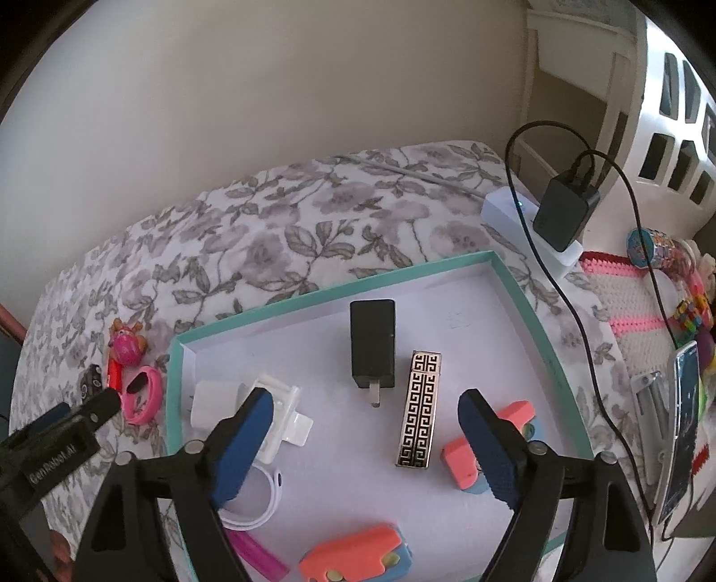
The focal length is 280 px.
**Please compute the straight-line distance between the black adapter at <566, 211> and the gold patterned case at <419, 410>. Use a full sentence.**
Taking depth into account, the black adapter at <566, 211> and the gold patterned case at <419, 410> are 19.7 centimetres apart.

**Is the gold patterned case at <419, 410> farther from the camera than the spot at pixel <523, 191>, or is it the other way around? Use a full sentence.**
Of the gold patterned case at <419, 410> and the spot at pixel <523, 191>, the one sitting further away is the spot at pixel <523, 191>.

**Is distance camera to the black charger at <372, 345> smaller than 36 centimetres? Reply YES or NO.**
YES.

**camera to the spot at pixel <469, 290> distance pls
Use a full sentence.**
The spot at pixel <469, 290> is at a depth of 22.2 centimetres.

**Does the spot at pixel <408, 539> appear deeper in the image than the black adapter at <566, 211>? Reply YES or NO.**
NO.

